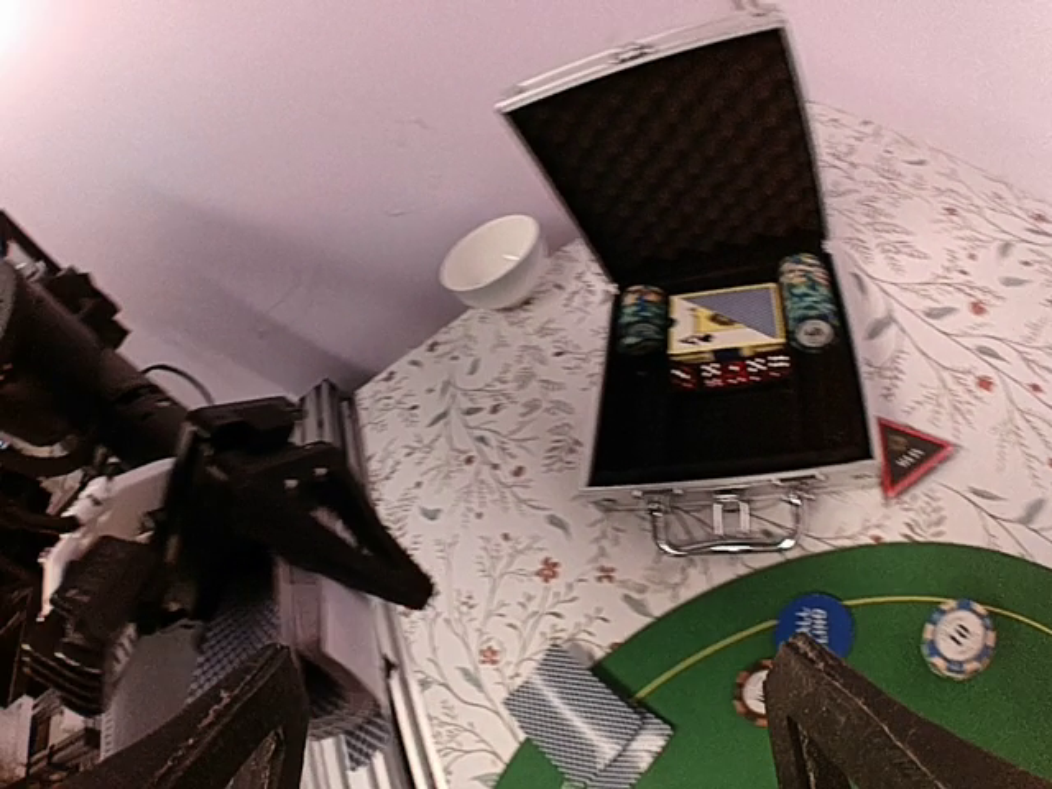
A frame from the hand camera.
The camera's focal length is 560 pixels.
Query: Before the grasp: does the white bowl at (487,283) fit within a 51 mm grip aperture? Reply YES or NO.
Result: NO
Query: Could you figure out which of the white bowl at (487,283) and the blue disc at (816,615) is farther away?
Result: the white bowl
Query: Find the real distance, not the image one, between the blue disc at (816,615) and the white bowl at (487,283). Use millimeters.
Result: 415 mm
